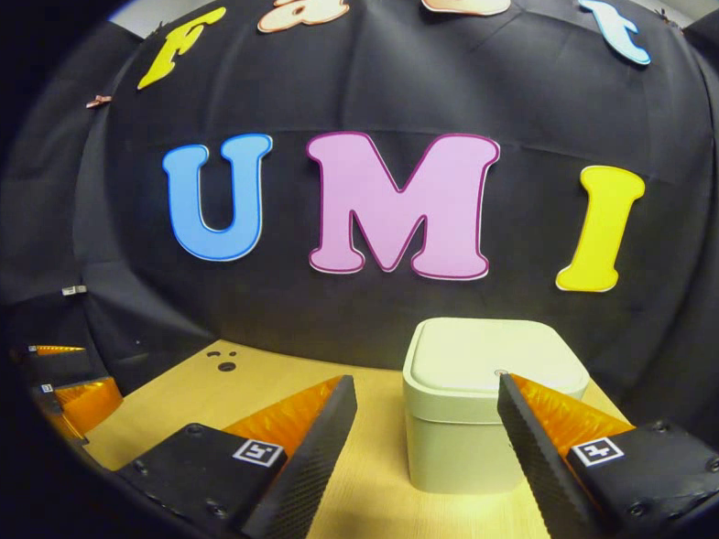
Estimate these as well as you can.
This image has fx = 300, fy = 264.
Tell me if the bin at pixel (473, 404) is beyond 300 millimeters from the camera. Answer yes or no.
No
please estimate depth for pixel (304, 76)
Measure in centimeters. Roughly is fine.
45 centimeters
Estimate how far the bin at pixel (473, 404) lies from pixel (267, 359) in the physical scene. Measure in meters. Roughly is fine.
0.68 meters
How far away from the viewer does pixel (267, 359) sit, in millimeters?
778 millimeters
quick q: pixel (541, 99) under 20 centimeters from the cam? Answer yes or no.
No
